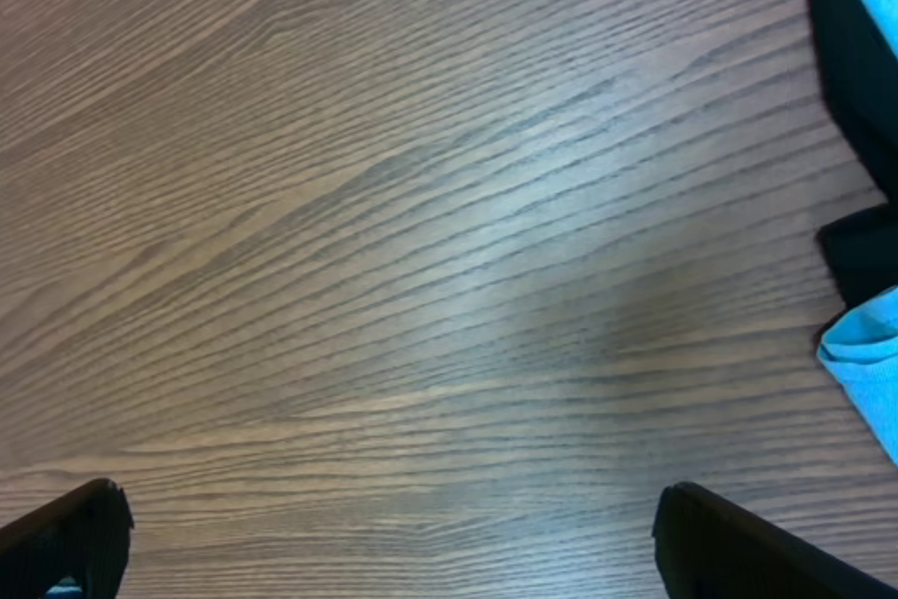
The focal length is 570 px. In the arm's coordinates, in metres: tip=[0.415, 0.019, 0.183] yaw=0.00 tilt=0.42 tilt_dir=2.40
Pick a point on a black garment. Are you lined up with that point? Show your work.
Black garment: pixel (888, 245)
Where the gripper would land: (517, 322)
Gap right in the picture: about 0.133 m
Gap up in the picture: about 0.040 m
Picture right, in the arm's axes = (cos(yaw), sin(yaw)) = (cos(0.00), sin(0.00)) = (1.000, 0.000)
Picture up, in the arm's axes = (-sin(yaw), cos(yaw)) = (0.000, 1.000)
Move = gap right * picture right + gap up * picture up = 0.133 * (1.000, 0.000) + 0.040 * (0.000, 1.000) = (0.133, 0.040) m
Goal = tip + move = (0.415, 0.019) + (0.133, 0.040) = (0.548, 0.059) m
Distance to move = sqrt(0.133^2 + 0.040^2) = 0.139 m
Lined up (within 0.02 m)? 0.139 >= 0.02, so no
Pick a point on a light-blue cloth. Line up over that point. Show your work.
Light-blue cloth: pixel (884, 351)
Where the gripper would land: (517, 322)
Gap right in the picture: about 0.136 m
Gap up in the picture: about 0.002 m
Picture right, in the arm's axes = (cos(yaw), sin(yaw)) = (cos(0.00), sin(0.00)) = (1.000, 0.000)
Picture up, in the arm's axes = (-sin(yaw), cos(yaw)) = (0.000, 1.000)
Move = gap right * picture right + gap up * picture up = 0.136 * (1.000, 0.000) + 0.002 * (0.000, 1.000) = (0.136, 0.002) m
Goal = tip + move = (0.415, 0.019) + (0.136, 0.002) = (0.551, 0.021) m
Distance to move = sqrt(0.136^2 + 0.002^2) = 0.136 m
Lined up to begin with (within 0.02 m)? 0.136 >= 0.02, so no
